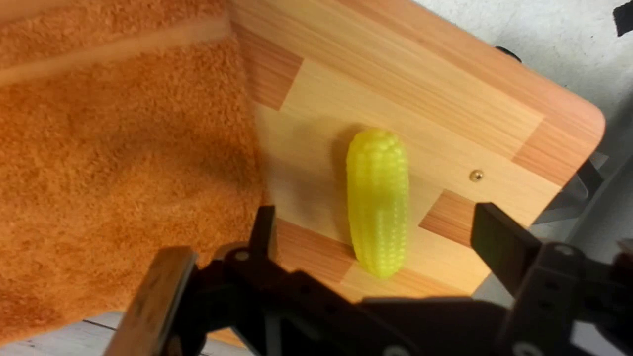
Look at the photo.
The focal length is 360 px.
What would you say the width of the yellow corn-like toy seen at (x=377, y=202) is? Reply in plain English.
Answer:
About 1.4in.
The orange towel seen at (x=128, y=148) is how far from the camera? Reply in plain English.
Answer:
Depth: 7.1in.
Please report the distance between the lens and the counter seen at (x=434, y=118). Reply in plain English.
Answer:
8.2in, roughly.
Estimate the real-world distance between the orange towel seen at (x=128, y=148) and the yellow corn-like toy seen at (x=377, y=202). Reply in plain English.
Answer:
Somewhere around 5.2in.
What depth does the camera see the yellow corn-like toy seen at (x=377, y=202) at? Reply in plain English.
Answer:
Depth: 7.8in.
